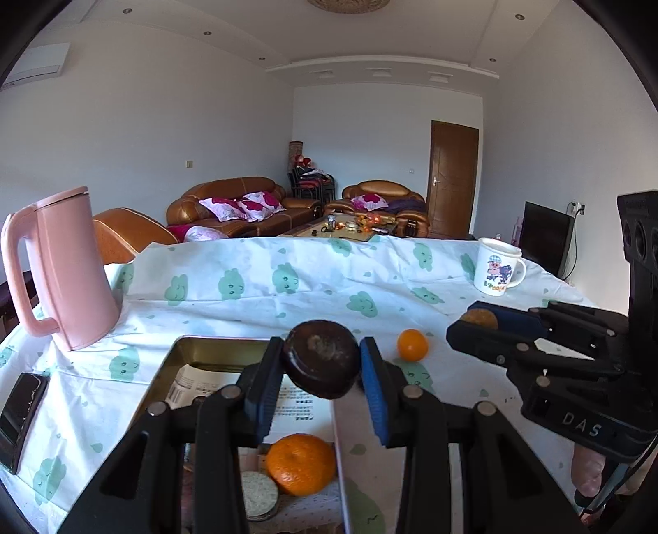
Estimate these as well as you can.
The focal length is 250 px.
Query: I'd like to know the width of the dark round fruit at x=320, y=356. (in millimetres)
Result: approximately 36 mm
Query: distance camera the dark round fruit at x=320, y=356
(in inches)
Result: approximately 4 in
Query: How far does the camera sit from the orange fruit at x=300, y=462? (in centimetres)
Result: approximately 13 cm
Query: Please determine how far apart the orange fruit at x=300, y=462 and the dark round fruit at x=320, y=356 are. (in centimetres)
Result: approximately 8 cm
